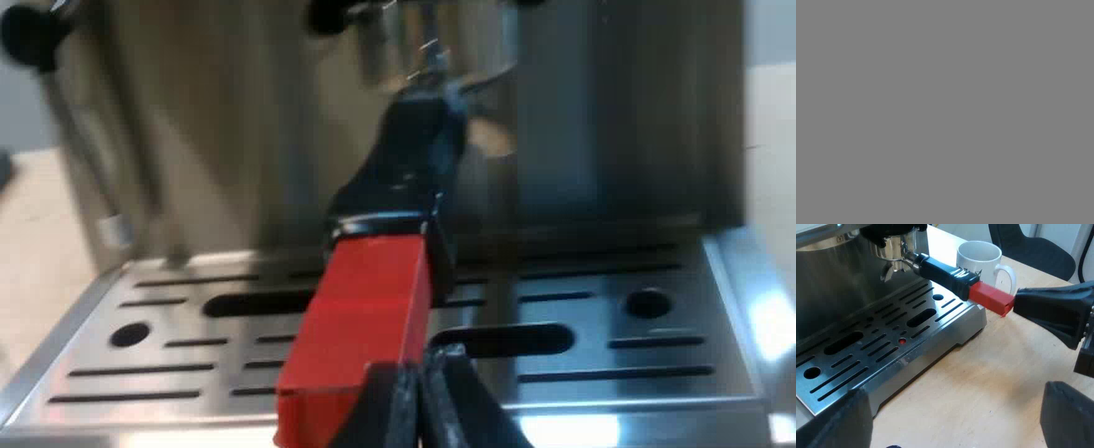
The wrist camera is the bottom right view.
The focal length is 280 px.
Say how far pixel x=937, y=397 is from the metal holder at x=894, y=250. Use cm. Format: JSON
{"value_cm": 19.9}
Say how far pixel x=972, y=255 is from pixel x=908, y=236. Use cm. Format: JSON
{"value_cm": 23.4}
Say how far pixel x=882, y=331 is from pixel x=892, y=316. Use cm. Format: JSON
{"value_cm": 3.4}
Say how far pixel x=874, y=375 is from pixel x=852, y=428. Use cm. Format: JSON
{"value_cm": 25.0}
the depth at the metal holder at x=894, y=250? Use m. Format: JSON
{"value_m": 0.334}
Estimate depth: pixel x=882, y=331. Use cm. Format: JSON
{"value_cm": 39.8}
